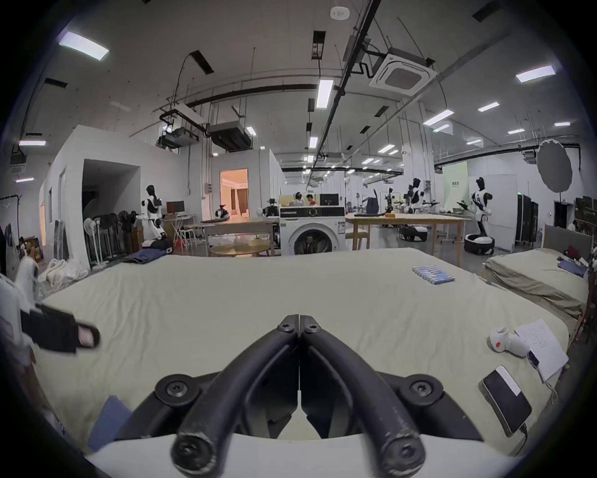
Prompt: In this picture, how far from the camera is point (x=425, y=118)?
(1) 4832 millimetres (2) 1420 millimetres (3) 2620 millimetres
Response: 1

Prompt: What is the depth value of point (x=384, y=348)?
(1) 170 millimetres (2) 305 millimetres
Response: 2

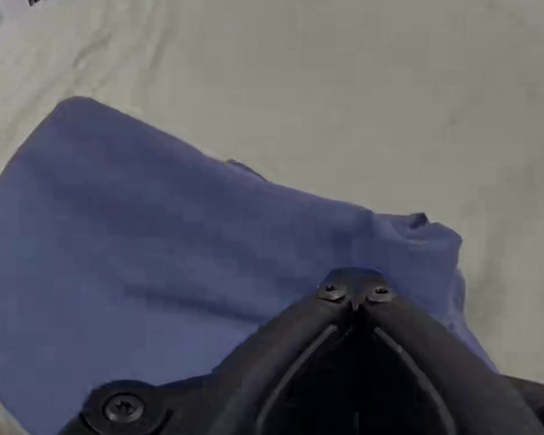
Prompt: In this picture, how far from the camera is point (x=266, y=171)?
(1) 56 millimetres (2) 124 millimetres (3) 184 millimetres (4) 83 millimetres
Response: 3

Prompt: What is the depth value of point (x=104, y=56)?
(1) 192 millimetres (2) 325 millimetres (3) 113 millimetres
Response: 2

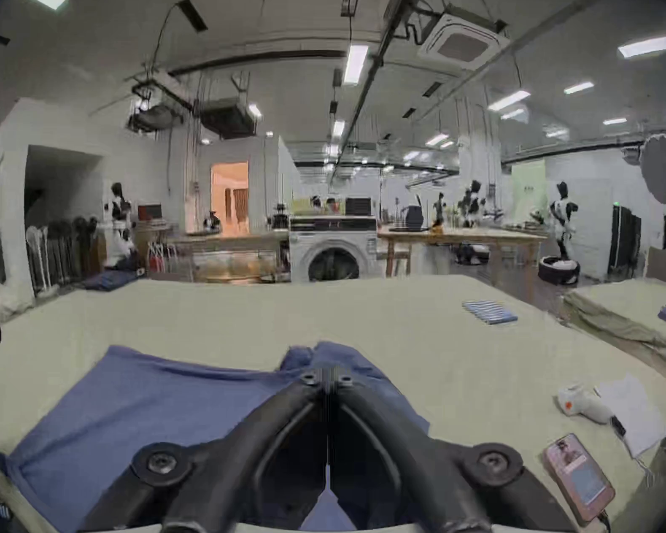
Prompt: In this picture, how far from the camera is point (x=329, y=175)?
(1) 8854 millimetres (2) 16879 millimetres (3) 2436 millimetres (4) 4644 millimetres
Response: 1

Prompt: What is the depth value of point (x=204, y=179)?
(1) 5883 millimetres (2) 4057 millimetres (3) 2798 millimetres
Response: 1

